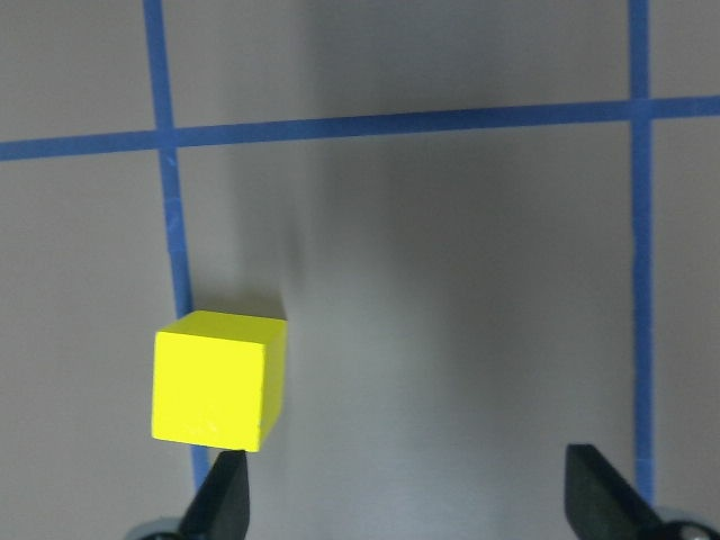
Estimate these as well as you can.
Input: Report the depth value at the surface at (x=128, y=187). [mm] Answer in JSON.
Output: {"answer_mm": 226}
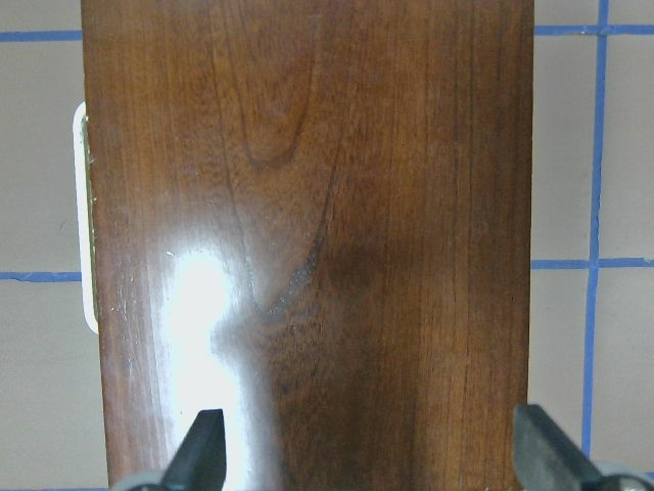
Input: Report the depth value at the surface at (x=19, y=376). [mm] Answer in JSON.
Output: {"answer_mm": 502}
